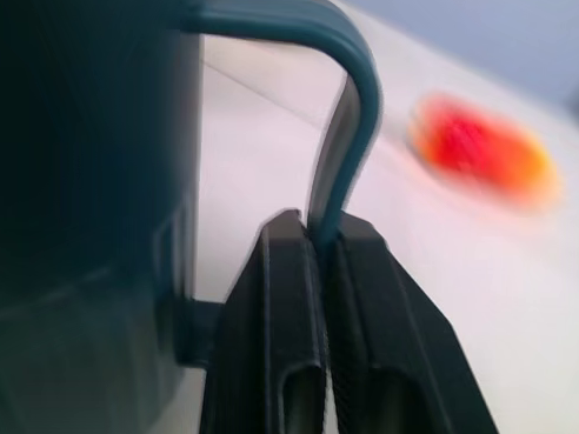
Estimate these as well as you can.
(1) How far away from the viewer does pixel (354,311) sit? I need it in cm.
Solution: It's 7 cm away.
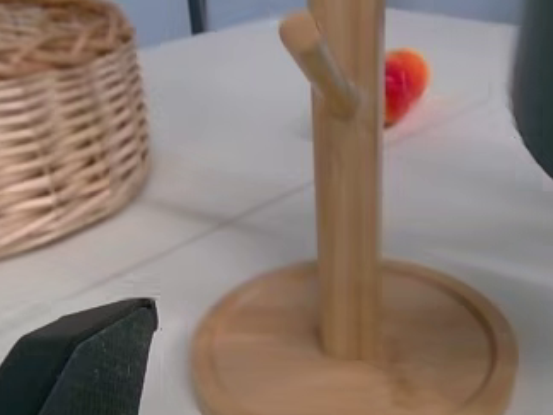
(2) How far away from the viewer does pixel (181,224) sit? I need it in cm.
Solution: It's 38 cm away.
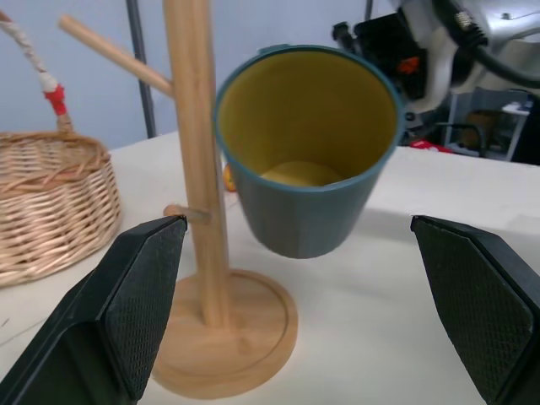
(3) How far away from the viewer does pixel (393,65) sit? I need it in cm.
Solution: It's 23 cm away.
